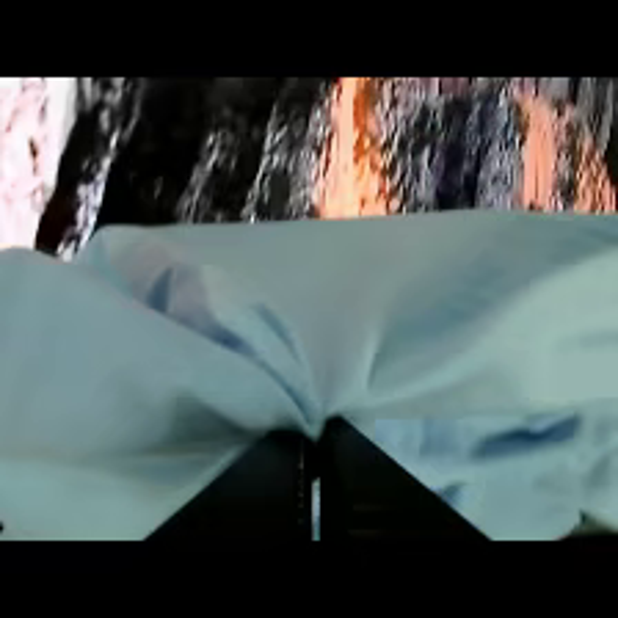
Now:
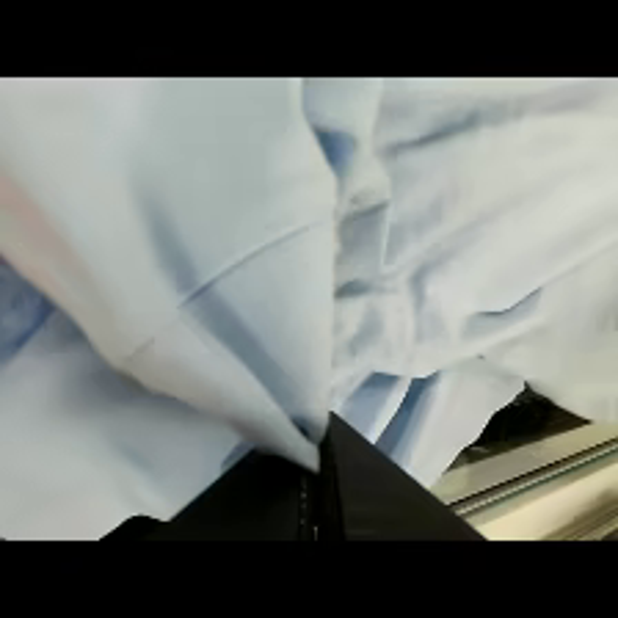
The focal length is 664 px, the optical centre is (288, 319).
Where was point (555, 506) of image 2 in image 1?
out of view
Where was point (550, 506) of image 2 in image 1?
out of view
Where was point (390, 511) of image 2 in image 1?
on the gripper
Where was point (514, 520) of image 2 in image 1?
out of view
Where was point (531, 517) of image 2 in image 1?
out of view
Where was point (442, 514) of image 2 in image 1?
on the gripper
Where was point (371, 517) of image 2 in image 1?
on the gripper
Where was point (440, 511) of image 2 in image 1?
on the gripper
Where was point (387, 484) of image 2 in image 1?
on the gripper
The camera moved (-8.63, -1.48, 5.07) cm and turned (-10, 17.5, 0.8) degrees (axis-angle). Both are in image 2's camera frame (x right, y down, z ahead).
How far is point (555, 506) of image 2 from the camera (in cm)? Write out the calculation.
Same point in image 1: out of view, so can't triangulate
Depth by eye ≈ 48.4 cm
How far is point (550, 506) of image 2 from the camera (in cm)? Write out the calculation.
Same point in image 1: out of view, so can't triangulate
Depth by eye ≈ 47.8 cm
